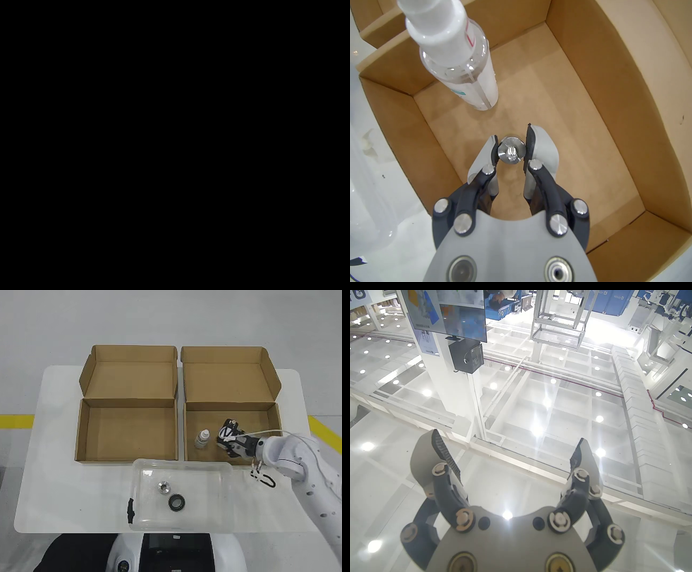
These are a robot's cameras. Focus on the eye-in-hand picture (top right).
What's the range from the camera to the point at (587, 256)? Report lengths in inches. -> 6.4 in
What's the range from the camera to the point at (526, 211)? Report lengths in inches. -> 6.4 in
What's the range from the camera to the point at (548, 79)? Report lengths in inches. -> 6.5 in
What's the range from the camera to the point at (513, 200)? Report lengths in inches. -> 6.4 in
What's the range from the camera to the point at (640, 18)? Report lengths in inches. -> 4.9 in
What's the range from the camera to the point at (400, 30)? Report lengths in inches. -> 4.4 in
